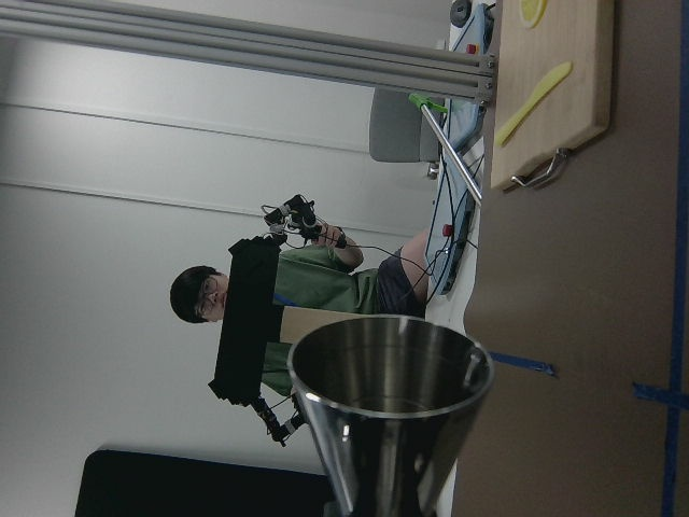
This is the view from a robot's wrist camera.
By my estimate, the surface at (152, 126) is 2.65 m from the camera.
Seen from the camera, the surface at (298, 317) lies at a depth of 1.30 m.
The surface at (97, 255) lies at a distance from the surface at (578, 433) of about 2.59 m.
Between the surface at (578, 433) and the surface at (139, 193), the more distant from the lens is the surface at (139, 193).
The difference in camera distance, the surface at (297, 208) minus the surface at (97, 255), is -1.19 m.
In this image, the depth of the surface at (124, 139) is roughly 2.63 m.
